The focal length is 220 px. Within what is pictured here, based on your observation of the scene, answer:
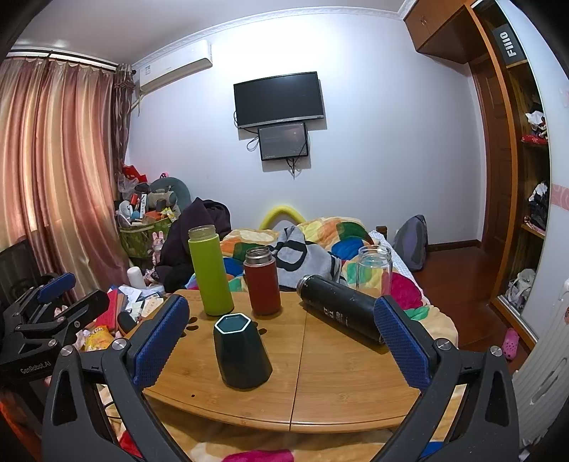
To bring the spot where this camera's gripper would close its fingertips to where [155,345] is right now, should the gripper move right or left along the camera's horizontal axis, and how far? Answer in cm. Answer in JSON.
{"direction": "left", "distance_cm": 5.4}

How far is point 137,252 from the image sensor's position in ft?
5.74

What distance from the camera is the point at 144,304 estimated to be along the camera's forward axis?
792 mm

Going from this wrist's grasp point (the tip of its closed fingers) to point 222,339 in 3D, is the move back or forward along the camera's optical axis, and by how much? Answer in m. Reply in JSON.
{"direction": "forward", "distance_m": 0.103}

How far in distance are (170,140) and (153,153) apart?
0.837 ft

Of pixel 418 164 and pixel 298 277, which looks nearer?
pixel 298 277

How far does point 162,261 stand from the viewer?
3.755 ft

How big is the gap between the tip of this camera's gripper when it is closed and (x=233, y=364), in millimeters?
168

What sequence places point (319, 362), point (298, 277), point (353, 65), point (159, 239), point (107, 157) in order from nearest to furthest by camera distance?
point (319, 362) < point (298, 277) < point (159, 239) < point (353, 65) < point (107, 157)

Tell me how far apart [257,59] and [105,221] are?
2013mm

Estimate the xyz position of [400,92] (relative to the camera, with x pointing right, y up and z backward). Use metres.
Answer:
(1.092, 1.292, -1.436)

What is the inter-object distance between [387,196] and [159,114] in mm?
2396

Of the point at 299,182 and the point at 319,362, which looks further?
the point at 299,182

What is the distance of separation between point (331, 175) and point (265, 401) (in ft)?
5.88

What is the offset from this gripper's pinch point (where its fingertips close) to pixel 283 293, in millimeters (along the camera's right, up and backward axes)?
(10, -94, -365)

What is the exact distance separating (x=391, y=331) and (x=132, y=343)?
116mm

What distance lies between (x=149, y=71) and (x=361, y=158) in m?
2.33

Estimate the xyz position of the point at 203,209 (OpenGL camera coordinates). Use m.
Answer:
(-0.408, 0.144, -1.140)

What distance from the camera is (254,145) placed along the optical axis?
179.9 centimetres

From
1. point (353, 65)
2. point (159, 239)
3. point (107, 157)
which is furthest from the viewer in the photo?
point (107, 157)

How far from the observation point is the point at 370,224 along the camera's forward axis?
6.128 ft

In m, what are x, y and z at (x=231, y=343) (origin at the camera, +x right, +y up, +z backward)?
(-0.056, -0.125, -0.231)

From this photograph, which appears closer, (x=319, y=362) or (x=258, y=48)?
(x=319, y=362)

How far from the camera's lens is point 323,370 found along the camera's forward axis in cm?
26.0

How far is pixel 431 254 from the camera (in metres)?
1.82

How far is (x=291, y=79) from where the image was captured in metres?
1.51

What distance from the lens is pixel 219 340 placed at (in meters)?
0.24
